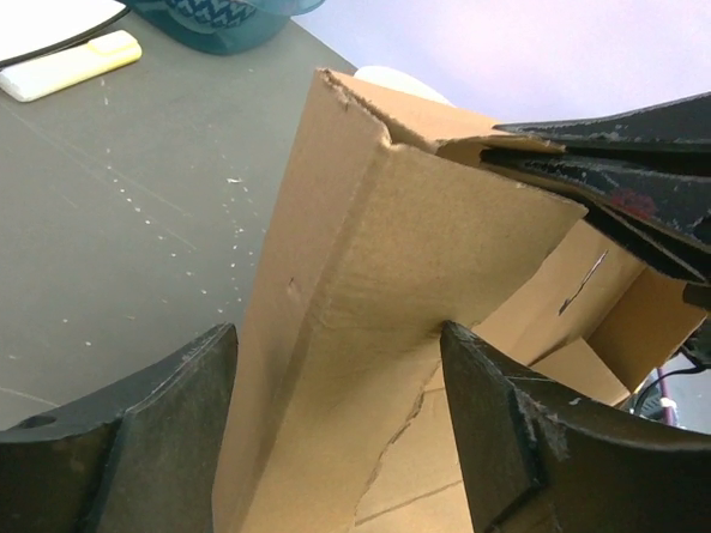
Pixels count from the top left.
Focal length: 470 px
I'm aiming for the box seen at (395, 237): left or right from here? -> right
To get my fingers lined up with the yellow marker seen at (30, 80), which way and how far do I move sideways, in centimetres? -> 19.9 cm left
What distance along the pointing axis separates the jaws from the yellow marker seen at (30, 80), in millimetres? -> 205 mm
